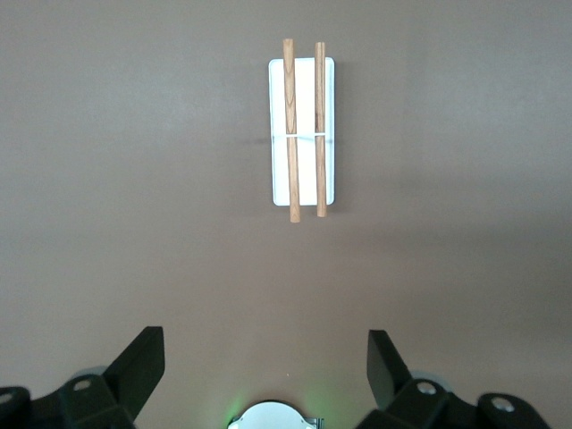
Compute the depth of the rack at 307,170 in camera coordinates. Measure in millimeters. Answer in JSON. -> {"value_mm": 587}
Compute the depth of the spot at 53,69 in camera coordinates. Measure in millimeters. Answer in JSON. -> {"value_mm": 579}
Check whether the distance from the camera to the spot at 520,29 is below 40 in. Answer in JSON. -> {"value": true}
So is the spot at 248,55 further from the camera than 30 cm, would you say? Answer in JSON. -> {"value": true}
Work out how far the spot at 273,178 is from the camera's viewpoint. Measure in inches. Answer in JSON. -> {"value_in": 23.7}
